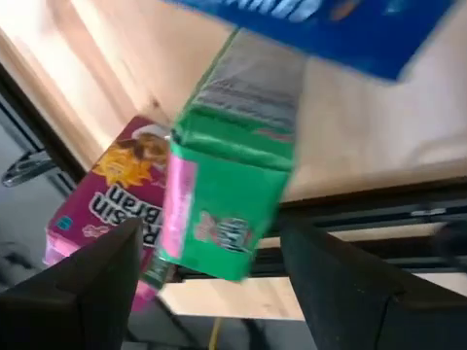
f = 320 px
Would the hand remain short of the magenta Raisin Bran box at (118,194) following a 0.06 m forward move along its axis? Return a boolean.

true

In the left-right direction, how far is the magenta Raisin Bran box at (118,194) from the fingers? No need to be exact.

That's 0.05 m to the left.

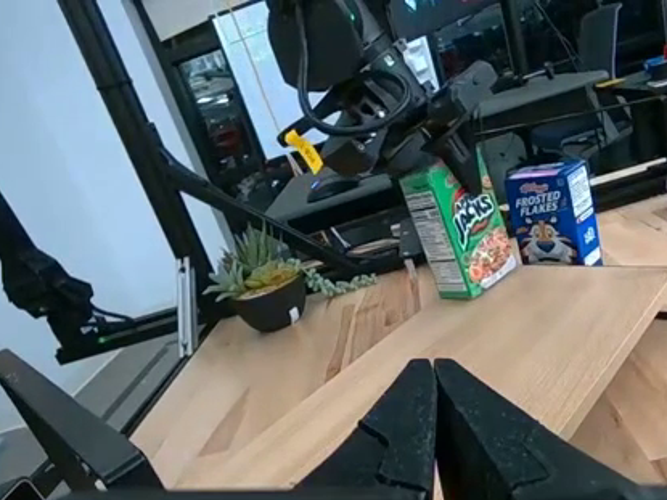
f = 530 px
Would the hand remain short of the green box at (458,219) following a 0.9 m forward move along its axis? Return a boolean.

false

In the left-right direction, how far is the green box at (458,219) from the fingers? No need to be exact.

That's 0.05 m to the right.

